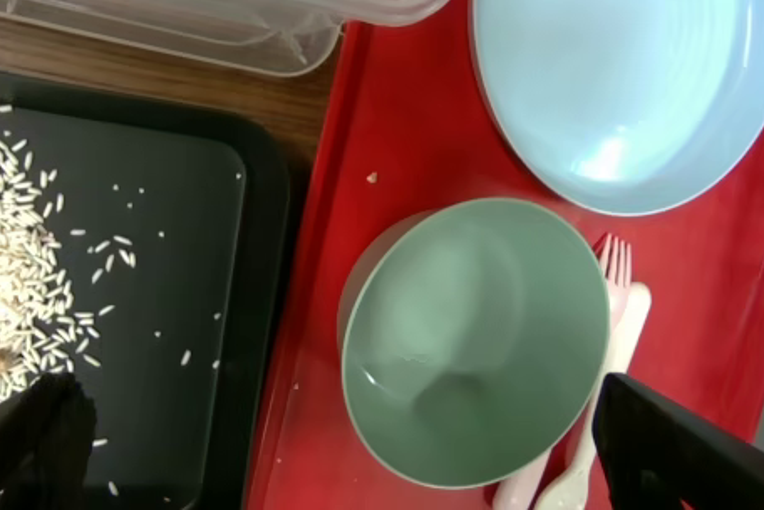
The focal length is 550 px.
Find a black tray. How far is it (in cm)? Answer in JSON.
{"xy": [185, 151], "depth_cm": 21.1}
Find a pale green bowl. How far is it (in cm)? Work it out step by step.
Pixel: (474, 309)
Endpoints: (341, 346), (608, 339)
Span in pixels = √((608 − 341)² + (346 − 339)²) = 267 px
Actual span ≈ 11.8 cm
Depth = focal length × actual span ÷ span in pixels = 550 × 11.8 ÷ 267 = 24.3 cm
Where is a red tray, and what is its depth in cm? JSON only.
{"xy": [724, 249], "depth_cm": 30.7}
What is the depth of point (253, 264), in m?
0.21
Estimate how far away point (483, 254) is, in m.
0.26
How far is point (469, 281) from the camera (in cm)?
25.8
